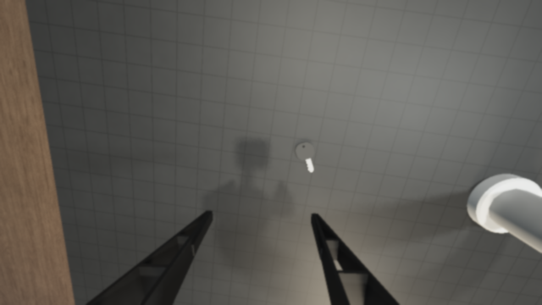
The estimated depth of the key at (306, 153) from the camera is 12.9 inches.
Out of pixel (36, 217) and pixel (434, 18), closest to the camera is pixel (434, 18).
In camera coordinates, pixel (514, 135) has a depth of 12.1 inches.
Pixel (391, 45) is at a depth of 11.2 inches.
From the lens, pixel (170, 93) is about 12.5 inches away.
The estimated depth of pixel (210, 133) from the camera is 13.0 inches.
